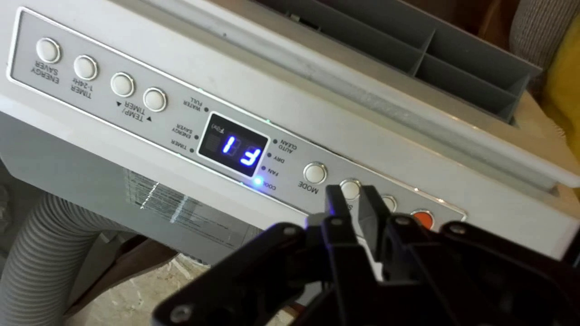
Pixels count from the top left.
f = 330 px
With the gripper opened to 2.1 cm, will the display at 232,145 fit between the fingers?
Nope.
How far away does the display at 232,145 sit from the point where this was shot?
22.1 cm.
